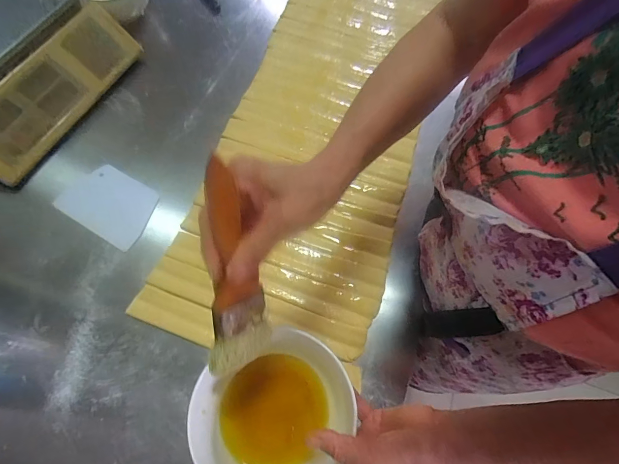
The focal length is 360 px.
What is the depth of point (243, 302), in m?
0.252
